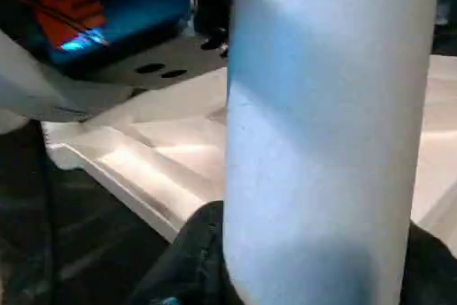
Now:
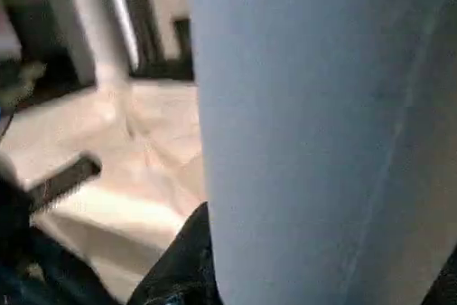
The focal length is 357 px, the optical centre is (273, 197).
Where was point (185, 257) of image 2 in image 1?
on the gripper
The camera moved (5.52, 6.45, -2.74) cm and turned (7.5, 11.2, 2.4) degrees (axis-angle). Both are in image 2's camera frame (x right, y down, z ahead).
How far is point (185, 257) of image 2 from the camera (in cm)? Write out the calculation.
Same point in image 1: it moves with the camera, so can't triangulate
Estimated depth ≈ 7.6 cm
